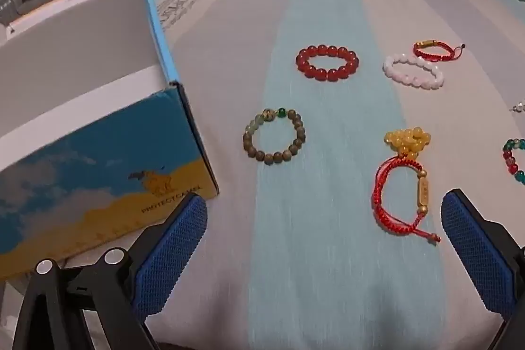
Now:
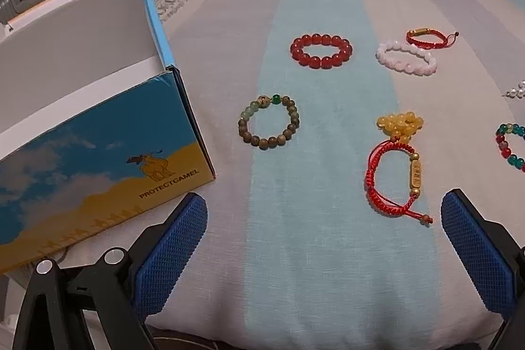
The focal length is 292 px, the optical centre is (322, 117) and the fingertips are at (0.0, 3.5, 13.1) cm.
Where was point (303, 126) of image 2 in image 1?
[309, 142]
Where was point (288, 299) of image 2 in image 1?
[292, 320]
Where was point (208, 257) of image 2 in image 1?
[211, 274]
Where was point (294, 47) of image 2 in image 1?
[300, 58]
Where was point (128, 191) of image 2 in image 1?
[129, 206]
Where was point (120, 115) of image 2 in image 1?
[121, 132]
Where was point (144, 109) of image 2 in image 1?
[146, 126]
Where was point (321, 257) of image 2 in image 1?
[326, 276]
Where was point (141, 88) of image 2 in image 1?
[144, 104]
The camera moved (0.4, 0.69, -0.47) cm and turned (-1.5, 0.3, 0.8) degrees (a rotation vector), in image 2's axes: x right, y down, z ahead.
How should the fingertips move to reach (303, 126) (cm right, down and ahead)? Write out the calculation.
Match in image 1: (309, 142)
Lens distortion: small
Corrected for the turn = (309, 142) rotated by (1.5, -0.3, -0.8) degrees = (308, 135)
Shift in y = 135 - 126 = 9 px, too small to triangulate
Depth ≈ 27.2 cm
Right of the camera = (x - centre x) × depth / focal length = (303 - 322) × 27.2 / 292 = -1.8 cm
Down from the camera = (y - centre y) × depth / focal length = (126 - 117) × 27.2 / 292 = 0.8 cm
From the fingertips = (right, down, depth) - fingertips = (-1.8, 0.8, 27.2) - (0.0, 3.5, 13.1) = (-1.8, -2.7, 14.1) cm
Between the fingers? no
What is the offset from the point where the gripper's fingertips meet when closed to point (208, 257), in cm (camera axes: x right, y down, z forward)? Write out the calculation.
Match in image 1: (211, 274)
Lens distortion: too large to triangulate
Depth ≈ 18.4 cm
Right of the camera ≈ -8.4 cm
Down from the camera ≈ 10.3 cm
From the fingertips = (right, down, depth) - fingertips = (-8.4, 10.3, 18.4) - (0.0, 3.5, 13.1) = (-8.4, 6.8, 5.3) cm
Between the fingers? no
